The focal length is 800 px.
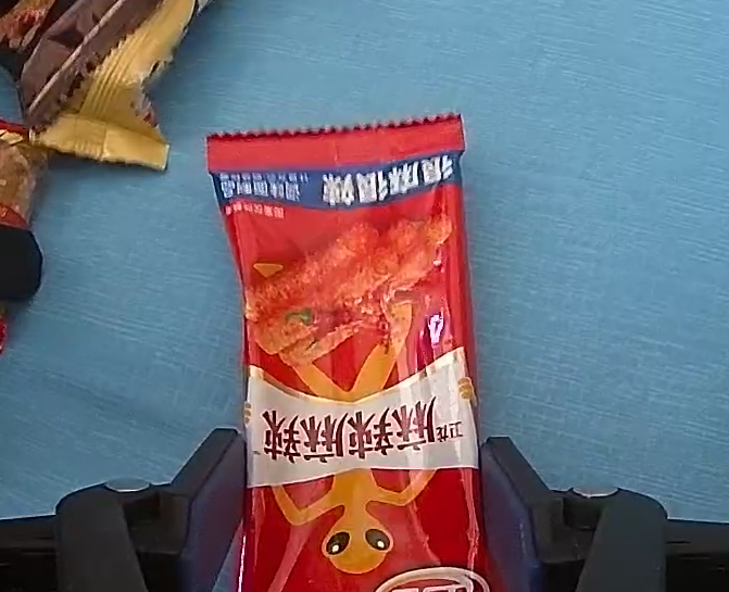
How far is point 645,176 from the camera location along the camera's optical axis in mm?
212

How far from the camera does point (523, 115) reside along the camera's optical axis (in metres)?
0.224

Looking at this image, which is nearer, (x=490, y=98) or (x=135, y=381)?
(x=135, y=381)

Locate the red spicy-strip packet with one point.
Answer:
[359, 392]

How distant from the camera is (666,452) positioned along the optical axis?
0.179 metres

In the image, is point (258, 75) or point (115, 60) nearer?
point (115, 60)

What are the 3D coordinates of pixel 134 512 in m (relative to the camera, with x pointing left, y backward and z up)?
(0.028, -0.096, -0.027)

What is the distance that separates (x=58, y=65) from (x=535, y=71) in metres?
0.139

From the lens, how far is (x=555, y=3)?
24.3 cm

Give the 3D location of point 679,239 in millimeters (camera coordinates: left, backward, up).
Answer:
(-83, -203, 14)

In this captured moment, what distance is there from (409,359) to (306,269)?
0.094 ft

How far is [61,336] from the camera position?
210mm

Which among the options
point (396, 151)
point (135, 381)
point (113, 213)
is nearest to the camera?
point (396, 151)

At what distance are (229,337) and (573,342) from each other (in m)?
0.085

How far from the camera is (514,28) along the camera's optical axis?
0.784ft

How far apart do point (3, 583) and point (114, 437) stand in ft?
0.378

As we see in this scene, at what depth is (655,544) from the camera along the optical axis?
0.081 meters

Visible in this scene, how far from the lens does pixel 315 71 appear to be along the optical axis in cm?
23.9
